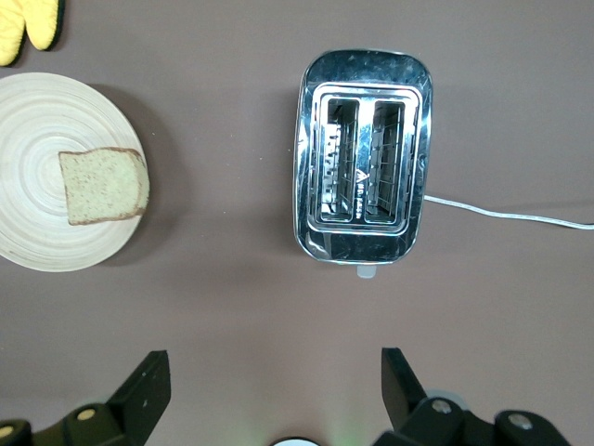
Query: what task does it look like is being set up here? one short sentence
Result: it looks like a slice of bread is going to be put in the toaster.
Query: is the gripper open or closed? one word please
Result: open
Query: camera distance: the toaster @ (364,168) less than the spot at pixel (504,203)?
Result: yep
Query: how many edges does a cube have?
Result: 12 edges
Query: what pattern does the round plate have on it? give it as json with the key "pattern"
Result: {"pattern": "concentric rings"}
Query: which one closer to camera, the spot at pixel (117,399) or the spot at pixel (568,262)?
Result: the spot at pixel (117,399)
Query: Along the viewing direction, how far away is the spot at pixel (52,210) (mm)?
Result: 610 mm
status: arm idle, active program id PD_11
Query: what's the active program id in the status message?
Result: PD_11
